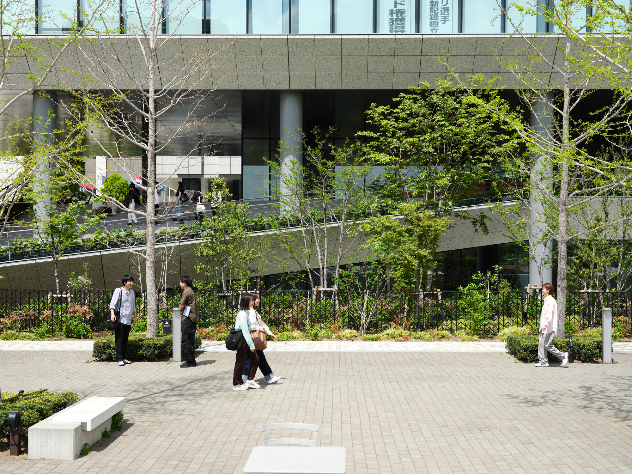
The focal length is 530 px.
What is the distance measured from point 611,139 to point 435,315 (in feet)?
47.2

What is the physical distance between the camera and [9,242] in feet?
63.1

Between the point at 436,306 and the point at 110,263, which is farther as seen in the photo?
the point at 110,263

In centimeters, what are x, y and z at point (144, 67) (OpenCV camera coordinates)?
(-630, -623, 1947)

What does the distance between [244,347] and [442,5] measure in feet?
50.2

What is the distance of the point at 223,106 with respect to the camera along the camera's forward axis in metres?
19.4

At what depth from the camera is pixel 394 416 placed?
7.60 meters

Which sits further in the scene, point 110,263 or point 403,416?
point 110,263

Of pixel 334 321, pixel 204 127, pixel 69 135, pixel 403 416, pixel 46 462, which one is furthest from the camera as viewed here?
pixel 204 127

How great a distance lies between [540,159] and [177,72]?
1296 centimetres

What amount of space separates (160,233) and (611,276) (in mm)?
15224

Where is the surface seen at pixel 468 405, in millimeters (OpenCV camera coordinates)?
(2352, 2601, 8172)

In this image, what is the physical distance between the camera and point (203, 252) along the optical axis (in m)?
17.0

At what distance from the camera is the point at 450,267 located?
26969 millimetres

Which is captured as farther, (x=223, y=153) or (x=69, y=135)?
(x=223, y=153)

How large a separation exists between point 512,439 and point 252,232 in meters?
12.8

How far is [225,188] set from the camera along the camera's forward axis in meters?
18.2

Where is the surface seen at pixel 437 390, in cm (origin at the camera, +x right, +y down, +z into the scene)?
(210, 265, 917)

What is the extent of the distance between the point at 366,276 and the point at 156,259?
8186 mm

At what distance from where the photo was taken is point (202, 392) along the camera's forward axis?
29.4 ft

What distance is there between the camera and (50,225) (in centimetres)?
1633

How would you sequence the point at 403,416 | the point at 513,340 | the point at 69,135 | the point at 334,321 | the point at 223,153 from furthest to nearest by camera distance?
the point at 223,153, the point at 334,321, the point at 513,340, the point at 69,135, the point at 403,416

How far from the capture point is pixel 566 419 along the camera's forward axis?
7445 mm
